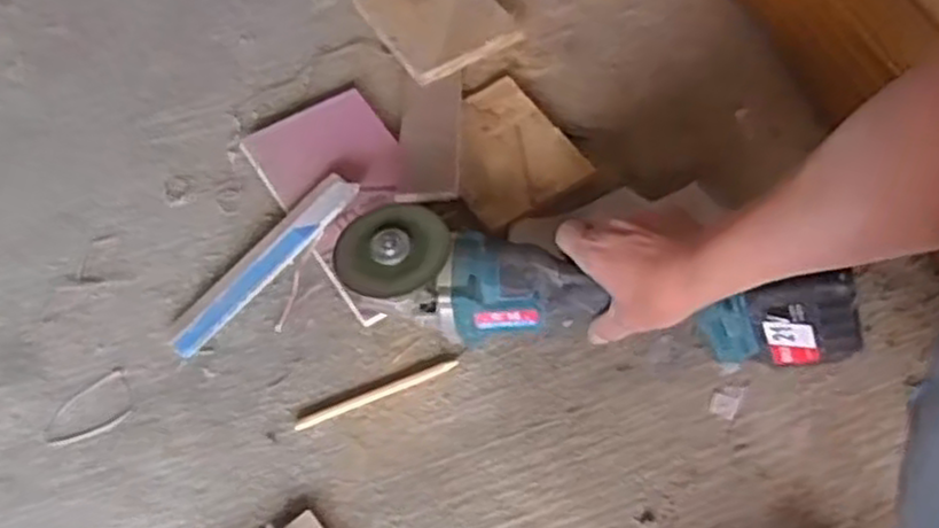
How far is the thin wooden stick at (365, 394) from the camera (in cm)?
63.2
